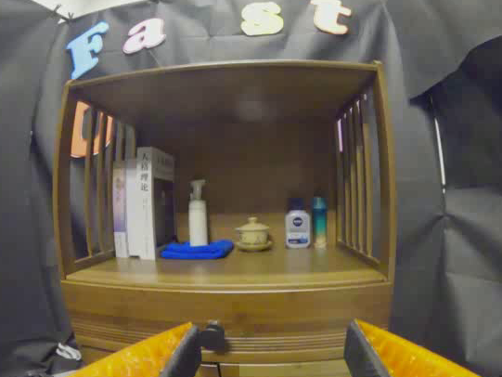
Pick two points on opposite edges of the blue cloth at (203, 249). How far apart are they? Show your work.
True span: about 15.5 cm
Edge pixels: (161, 253), (232, 248)
Apparent span = sqrt((232 - 161)^2 + (253 - 248)^2) = 71 px
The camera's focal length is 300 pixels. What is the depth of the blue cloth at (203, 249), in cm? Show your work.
Depth = focal length * true span / apparent span = 300 * 15.5 / 71 = 65.5 cm
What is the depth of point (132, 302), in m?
0.40
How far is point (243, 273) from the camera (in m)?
0.49
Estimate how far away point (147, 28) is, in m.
1.05
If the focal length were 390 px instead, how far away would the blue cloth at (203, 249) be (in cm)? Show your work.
Depth = focal length * true span / apparent span = 390 * 15.5 / 71 = 85.1 cm
